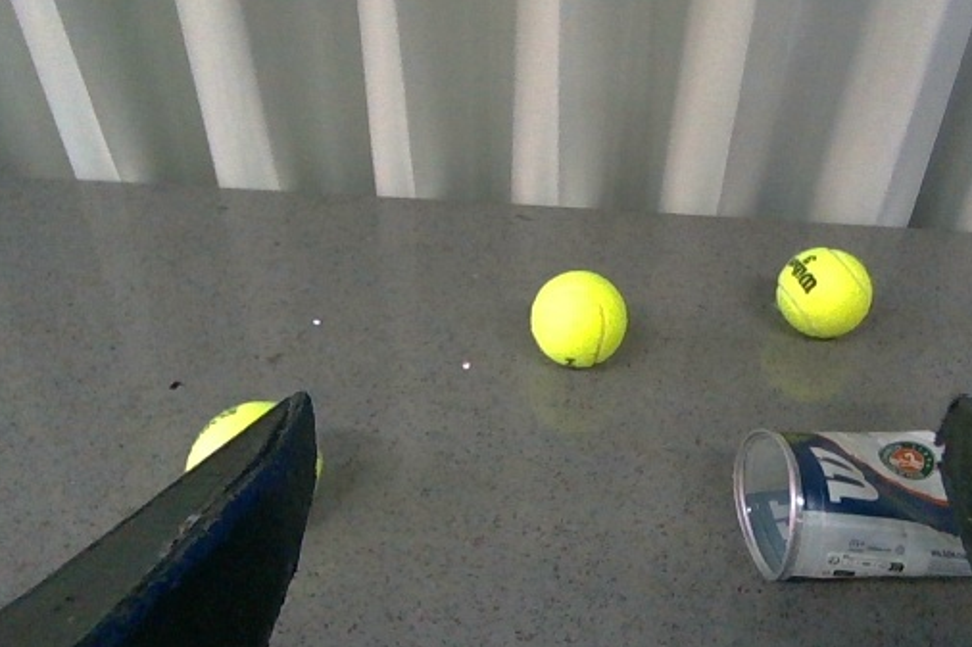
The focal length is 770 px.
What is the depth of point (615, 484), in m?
0.454
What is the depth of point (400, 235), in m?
0.695
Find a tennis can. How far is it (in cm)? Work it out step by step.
Position in the image: (851, 503)
Edges: (850, 432), (853, 576)
Span in the image = √((853 - 850)² + (576 - 432)²) = 144 px
True span ≈ 7.1 cm
Distance from the camera = focal length · true span / span in the image = 770 · 7.1 / 144 = 38.0 cm
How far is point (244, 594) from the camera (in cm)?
8.2
